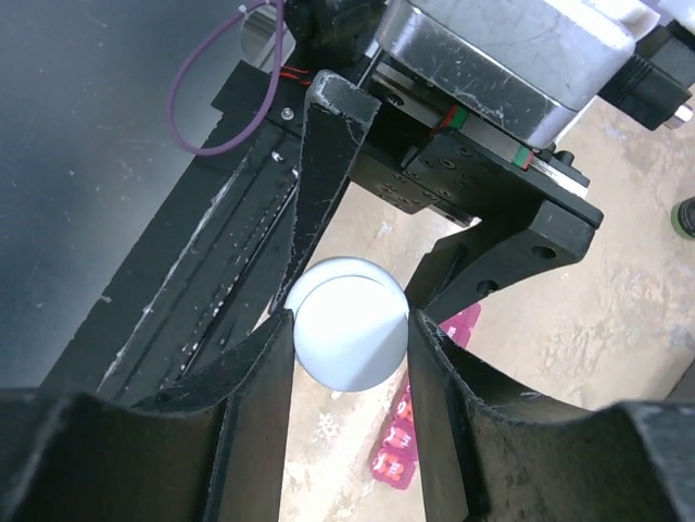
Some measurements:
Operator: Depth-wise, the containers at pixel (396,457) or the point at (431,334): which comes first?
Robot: The point at (431,334).
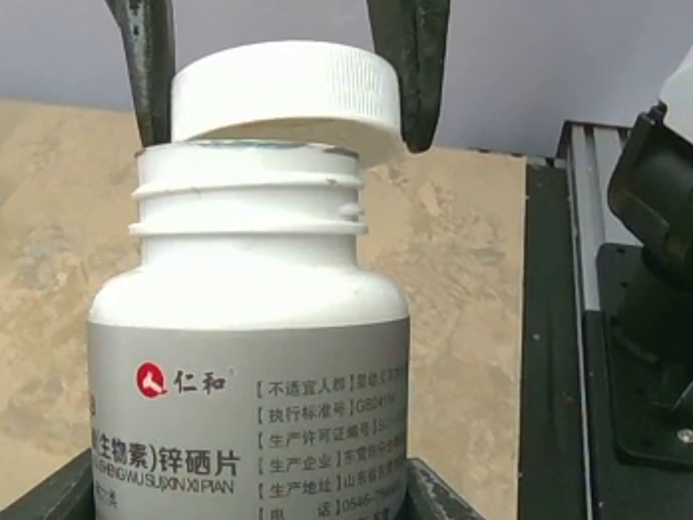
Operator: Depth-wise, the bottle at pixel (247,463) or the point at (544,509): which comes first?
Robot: The bottle at pixel (247,463).
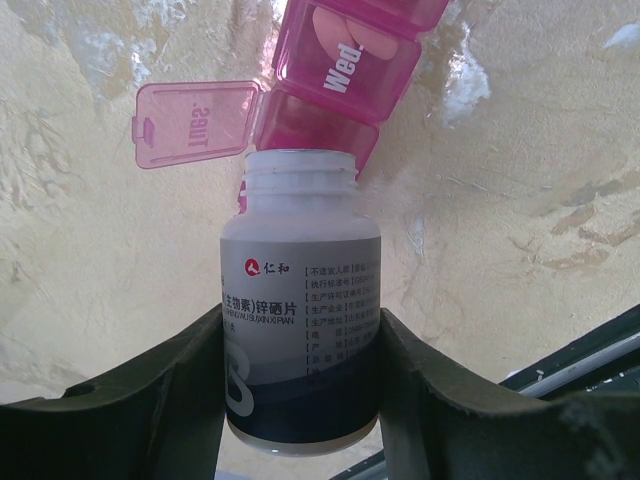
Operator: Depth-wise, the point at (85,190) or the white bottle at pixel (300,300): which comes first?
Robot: The white bottle at pixel (300,300).
